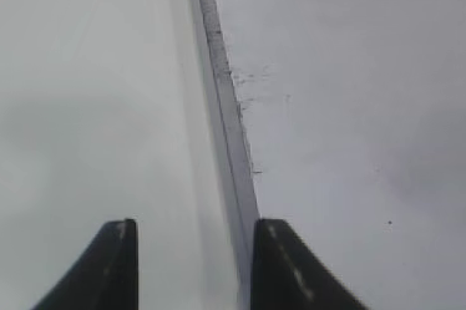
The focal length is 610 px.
Along the gripper's forward direction, how far do the fingertips have left to the board at x=383, y=49? Answer: Roughly 29.7 cm.
sideways offset the board at x=383, y=49 vs gripper Answer: Right 12.8 cm.
